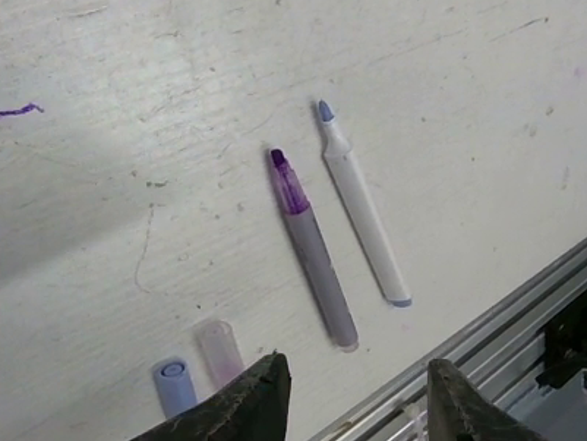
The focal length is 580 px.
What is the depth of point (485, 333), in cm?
37.9
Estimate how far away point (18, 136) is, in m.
0.16
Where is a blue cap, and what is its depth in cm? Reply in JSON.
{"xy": [174, 387], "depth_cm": 22.0}
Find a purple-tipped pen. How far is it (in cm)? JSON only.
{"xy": [312, 255], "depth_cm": 23.6}
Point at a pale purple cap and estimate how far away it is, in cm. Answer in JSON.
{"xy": [220, 350], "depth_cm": 23.0}
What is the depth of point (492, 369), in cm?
40.0
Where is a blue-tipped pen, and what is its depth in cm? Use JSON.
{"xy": [362, 210], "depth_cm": 24.7}
